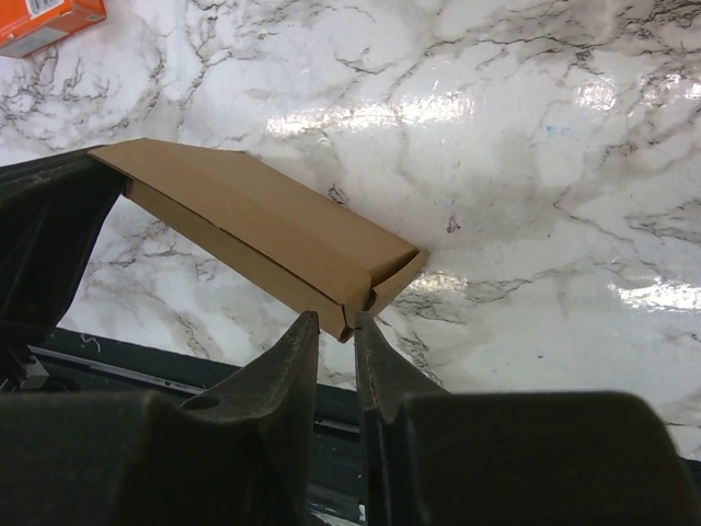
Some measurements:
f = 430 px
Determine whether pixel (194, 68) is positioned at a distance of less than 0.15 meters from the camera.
no

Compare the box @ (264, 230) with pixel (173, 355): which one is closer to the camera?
the box @ (264, 230)

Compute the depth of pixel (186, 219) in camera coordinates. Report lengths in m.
about 0.184 meters

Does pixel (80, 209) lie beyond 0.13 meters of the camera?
yes

